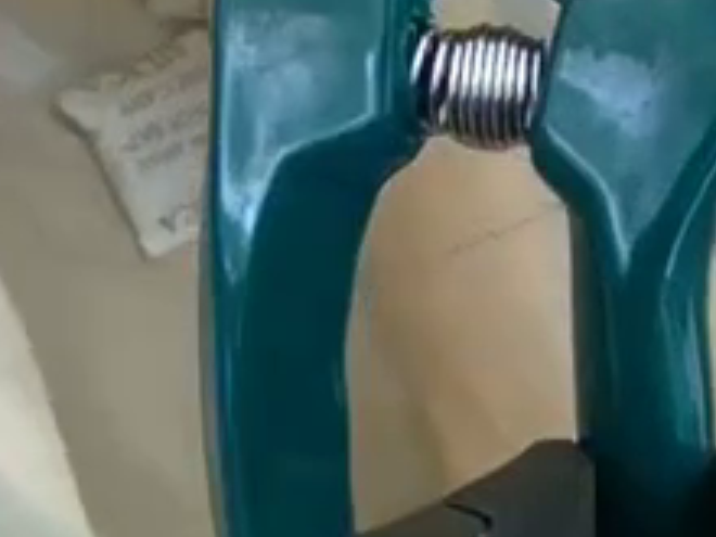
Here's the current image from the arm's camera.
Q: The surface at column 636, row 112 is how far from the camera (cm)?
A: 10.8 centimeters
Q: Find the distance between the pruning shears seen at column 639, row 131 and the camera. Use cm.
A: 10.8 centimeters
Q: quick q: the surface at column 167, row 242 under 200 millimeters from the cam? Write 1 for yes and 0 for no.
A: 0
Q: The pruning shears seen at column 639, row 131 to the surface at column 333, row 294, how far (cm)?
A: 3.8 centimeters
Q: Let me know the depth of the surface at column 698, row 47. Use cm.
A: 11.0 centimeters
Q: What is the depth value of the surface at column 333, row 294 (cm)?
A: 12.0 centimeters
